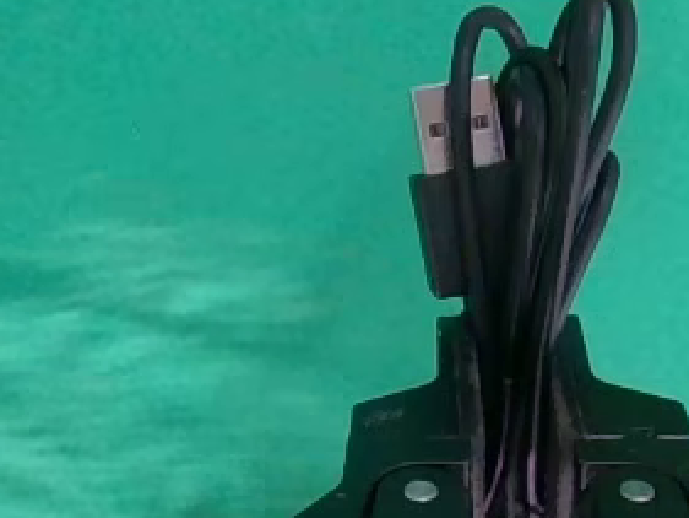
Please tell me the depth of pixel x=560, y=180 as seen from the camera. 5.4 in
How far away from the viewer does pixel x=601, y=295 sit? 13.1 in
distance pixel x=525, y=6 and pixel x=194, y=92 4.0 in
